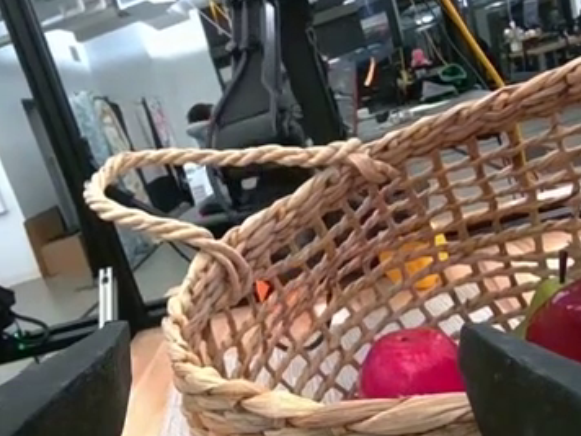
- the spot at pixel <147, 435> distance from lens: 494 millimetres.
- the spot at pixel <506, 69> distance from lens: 5144 millimetres.
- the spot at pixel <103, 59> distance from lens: 5174 millimetres.
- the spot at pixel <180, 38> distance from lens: 5283 millimetres.
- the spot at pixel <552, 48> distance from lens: 5084 millimetres.
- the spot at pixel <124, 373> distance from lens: 97 millimetres.
